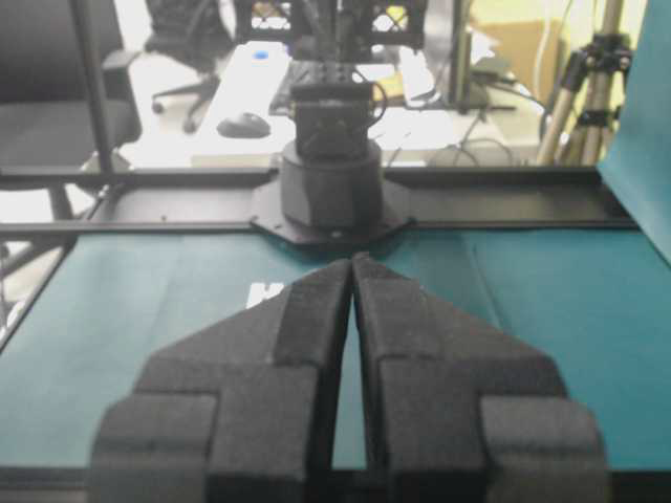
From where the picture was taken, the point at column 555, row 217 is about 33.6 inches away.
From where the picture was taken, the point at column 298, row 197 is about 29.7 inches away.
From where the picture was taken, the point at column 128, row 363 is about 22.9 inches away.
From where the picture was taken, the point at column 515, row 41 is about 96.6 inches away.
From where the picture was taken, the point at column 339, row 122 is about 27.3 inches away.
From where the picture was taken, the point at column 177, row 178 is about 35.5 inches away.
